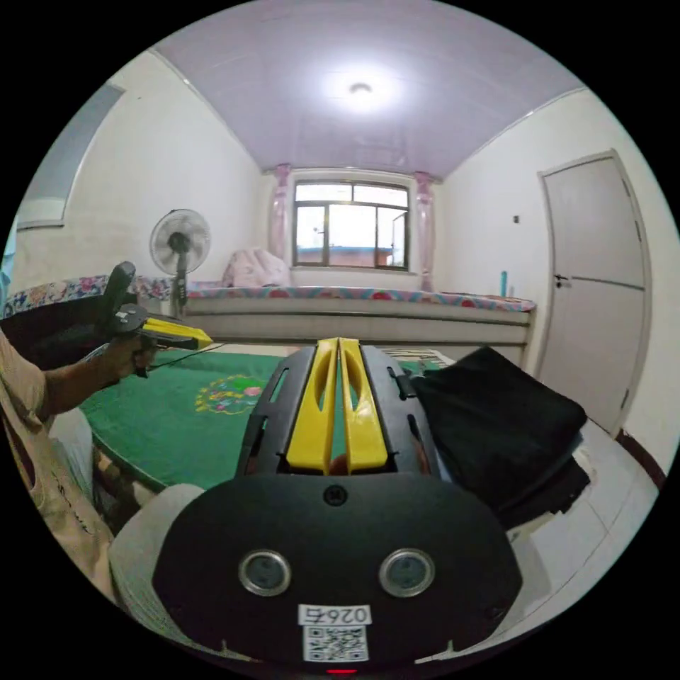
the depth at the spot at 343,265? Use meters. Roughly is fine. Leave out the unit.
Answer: 3.9
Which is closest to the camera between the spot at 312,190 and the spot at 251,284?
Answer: spot at 251,284
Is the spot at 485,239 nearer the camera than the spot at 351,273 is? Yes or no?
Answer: yes
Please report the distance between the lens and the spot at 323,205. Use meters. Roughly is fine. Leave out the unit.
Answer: 3.5
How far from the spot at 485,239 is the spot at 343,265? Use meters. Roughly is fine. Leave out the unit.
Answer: 2.7
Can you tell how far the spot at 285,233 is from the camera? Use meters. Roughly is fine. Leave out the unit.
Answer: 3.4
